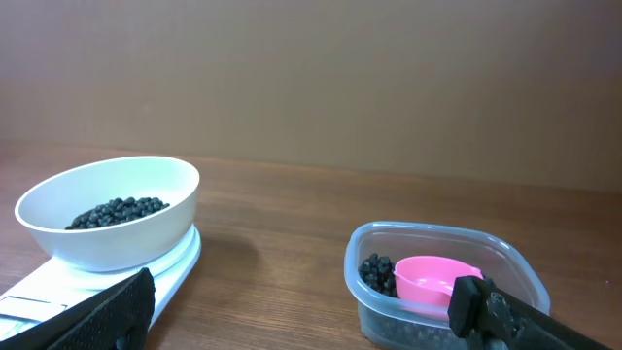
- the scale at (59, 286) forward distance from tips along the approach axis: 15.9cm
- fingertip distance (the bowl at (111, 248)): 25.1cm
- claw tip to the pink scoop distance: 24.6cm
- the scale left-right relation to gripper: left
